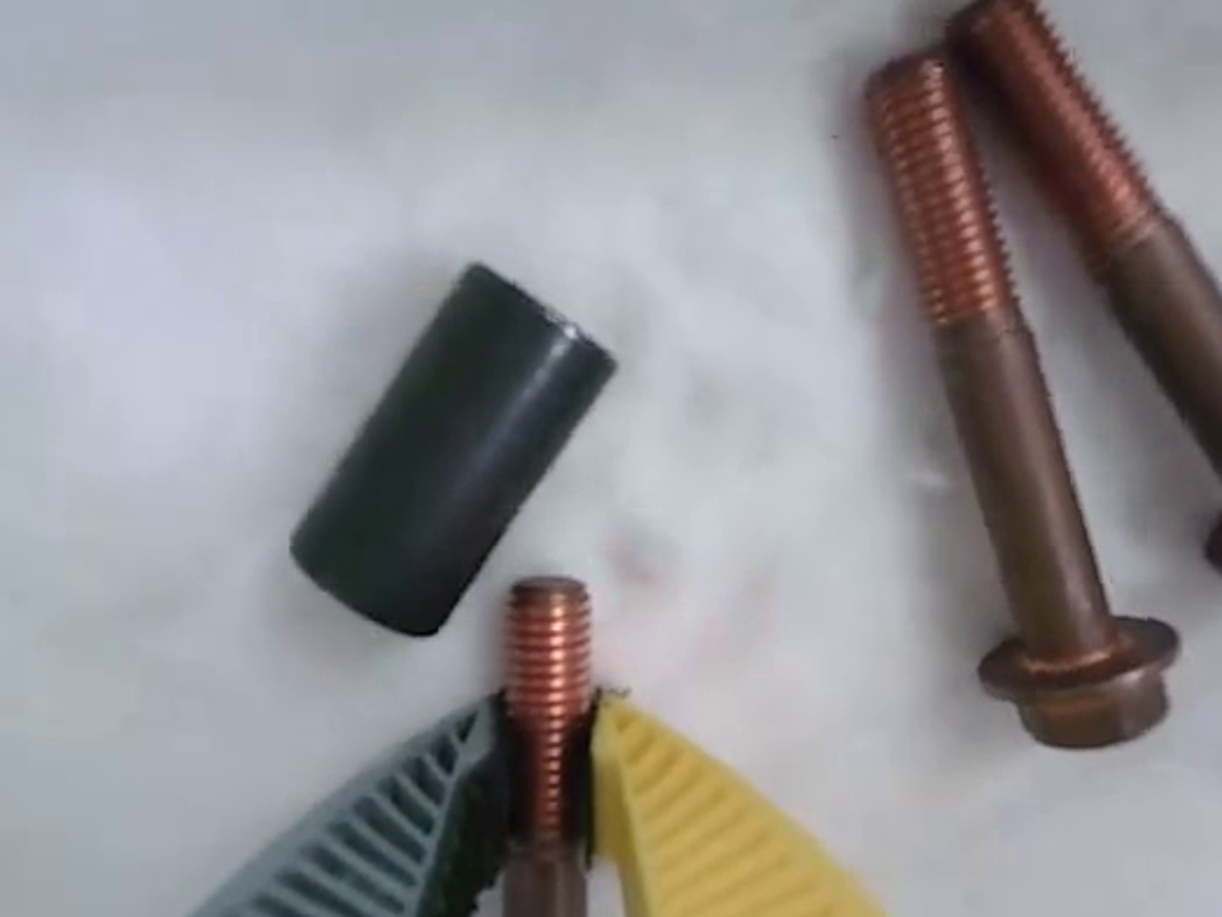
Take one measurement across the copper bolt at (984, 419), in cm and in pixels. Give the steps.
Real size ≈ 7.3 cm
Edges: (874, 141), (1112, 742)
Apparent size = √((1112 - 874)² + (742 - 141)²) = 646 px
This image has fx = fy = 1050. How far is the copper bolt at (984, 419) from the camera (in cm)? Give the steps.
Depth = focal length × real size / apparent size = 1050 × 7.3 / 646 = 11.9 cm
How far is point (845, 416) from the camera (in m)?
0.123
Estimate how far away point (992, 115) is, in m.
0.119
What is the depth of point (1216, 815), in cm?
13.2
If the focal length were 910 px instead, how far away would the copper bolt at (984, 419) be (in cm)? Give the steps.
Depth = focal length × real size / apparent size = 910 × 7.3 / 646 = 10.3 cm
